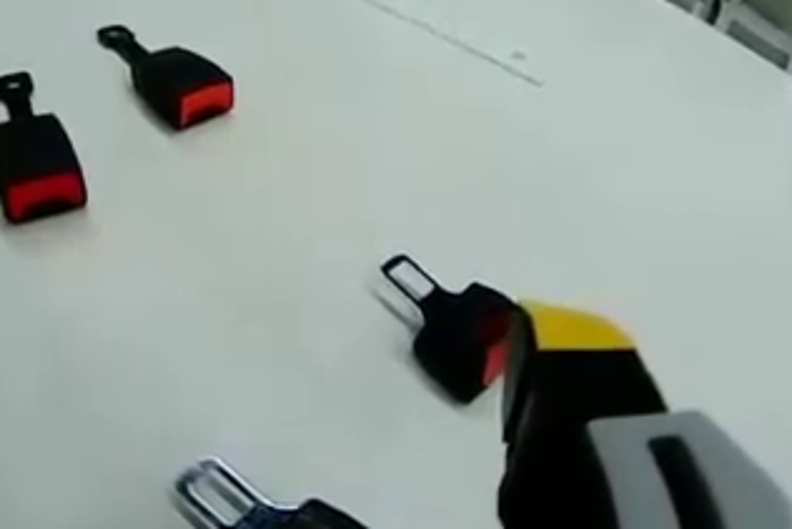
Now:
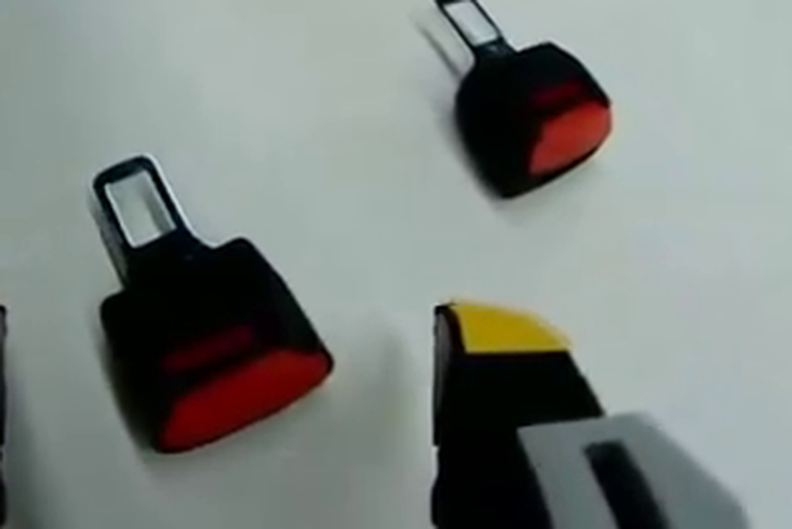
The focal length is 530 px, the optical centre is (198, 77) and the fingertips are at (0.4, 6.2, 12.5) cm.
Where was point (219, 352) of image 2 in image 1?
out of view
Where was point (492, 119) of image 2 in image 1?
[446, 355]
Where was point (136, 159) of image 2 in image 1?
[203, 462]
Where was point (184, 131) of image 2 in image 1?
[219, 421]
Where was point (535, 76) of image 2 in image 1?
[475, 319]
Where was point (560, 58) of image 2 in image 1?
[489, 295]
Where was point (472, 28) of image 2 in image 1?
[414, 286]
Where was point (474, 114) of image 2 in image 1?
[431, 354]
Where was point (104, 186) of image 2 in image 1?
[186, 488]
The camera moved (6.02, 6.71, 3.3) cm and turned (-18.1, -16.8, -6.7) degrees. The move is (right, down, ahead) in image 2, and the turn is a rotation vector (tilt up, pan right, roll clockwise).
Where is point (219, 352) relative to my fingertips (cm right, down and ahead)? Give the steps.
Match in image 1: out of view, so can't triangulate
Depth by eye ≈ 11.0 cm
Right of the camera ≈ 0.5 cm
Down from the camera ≈ 6.3 cm
Offset = (right, down, depth) − fingertips = (0.5, 6.3, 11.0) − (0.4, 6.2, 12.5) = (0.1, 0.1, -1.5) cm
Between the fingers? yes
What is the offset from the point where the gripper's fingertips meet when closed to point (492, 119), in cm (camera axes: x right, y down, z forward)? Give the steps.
Match in image 1: (446, 355)
Lens distortion: too large to triangulate
Depth by eye ≈ 15.7 cm
Right of the camera ≈ 9.8 cm
Down from the camera ≈ 1.4 cm
Offset = (right, down, depth) − fingertips = (9.8, 1.4, 15.7) − (0.4, 6.2, 12.5) = (9.4, -4.8, 3.2) cm
Between the fingers? no
